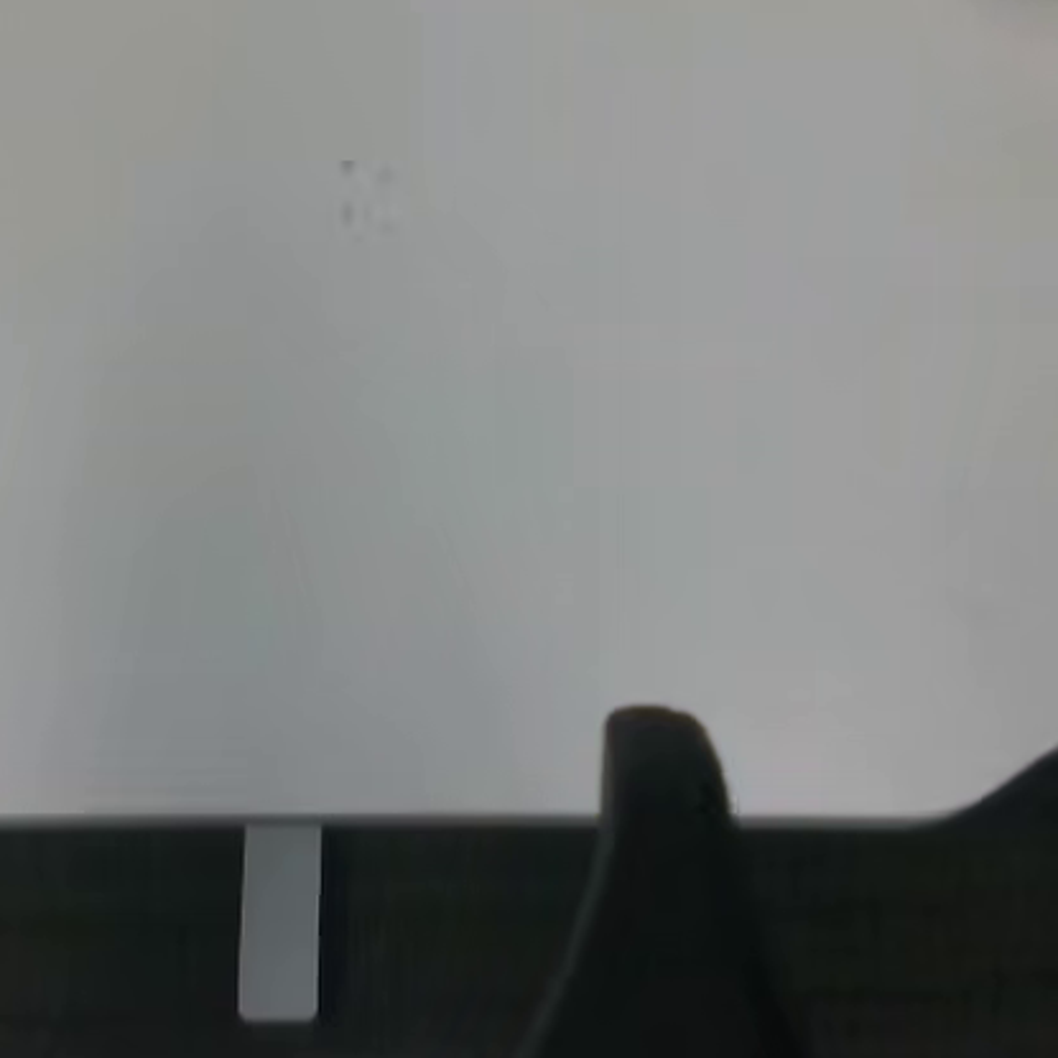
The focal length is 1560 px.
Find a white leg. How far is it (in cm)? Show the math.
Location: (284, 852)
Opposite edges: (243, 925), (317, 925)
Size in pixels = 317 - 243 = 74 px
Actual size ≈ 5.9 cm
Distance from the camera = focal length * actual size / size in pixels = 1560 * 5.9 / 74 = 124.4 cm
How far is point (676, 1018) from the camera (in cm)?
8.3
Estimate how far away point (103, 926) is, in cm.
126.9
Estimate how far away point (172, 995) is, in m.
1.249
